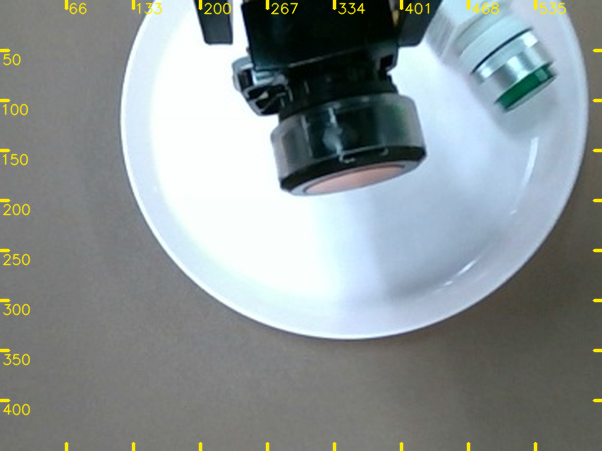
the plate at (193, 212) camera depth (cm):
25.7
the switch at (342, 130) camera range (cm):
12.7
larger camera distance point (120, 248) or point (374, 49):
point (120, 248)
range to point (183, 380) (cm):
25.7
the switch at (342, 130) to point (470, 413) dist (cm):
16.3
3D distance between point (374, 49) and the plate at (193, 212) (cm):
14.2
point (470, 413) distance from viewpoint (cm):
24.7
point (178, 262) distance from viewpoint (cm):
24.5
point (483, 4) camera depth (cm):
23.5
